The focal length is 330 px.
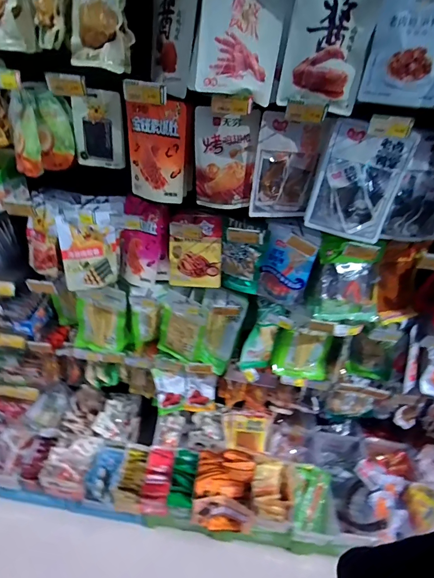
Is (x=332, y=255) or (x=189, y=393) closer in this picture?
(x=332, y=255)

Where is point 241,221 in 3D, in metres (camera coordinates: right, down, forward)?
(0.073, -0.202, 0.989)

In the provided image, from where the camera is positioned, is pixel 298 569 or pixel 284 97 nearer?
pixel 284 97

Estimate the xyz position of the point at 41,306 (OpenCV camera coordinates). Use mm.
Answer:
(-629, 64, 1186)

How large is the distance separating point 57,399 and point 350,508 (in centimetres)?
126.5

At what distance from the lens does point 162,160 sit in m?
0.875

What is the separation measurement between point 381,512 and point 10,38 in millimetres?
1872

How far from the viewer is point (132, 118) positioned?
0.863 m

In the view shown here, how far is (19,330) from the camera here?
1164mm

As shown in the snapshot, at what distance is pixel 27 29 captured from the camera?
0.760 m

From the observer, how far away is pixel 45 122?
890mm

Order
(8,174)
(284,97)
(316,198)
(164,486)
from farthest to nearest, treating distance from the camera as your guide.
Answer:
(164,486), (8,174), (316,198), (284,97)

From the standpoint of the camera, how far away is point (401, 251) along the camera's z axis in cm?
106.3

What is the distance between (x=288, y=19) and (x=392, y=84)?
260 mm

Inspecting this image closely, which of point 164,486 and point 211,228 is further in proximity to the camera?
point 164,486

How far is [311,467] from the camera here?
1300 mm

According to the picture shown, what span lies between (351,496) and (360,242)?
101.8 centimetres

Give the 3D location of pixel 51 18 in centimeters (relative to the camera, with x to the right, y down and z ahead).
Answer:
(-35.9, -58.6, 70.7)

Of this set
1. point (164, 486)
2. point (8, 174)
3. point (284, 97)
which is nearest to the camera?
point (284, 97)

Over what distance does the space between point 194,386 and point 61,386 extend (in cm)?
62.7

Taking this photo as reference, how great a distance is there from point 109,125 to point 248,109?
412 mm

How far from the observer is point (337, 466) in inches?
51.47

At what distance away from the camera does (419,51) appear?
0.648 meters
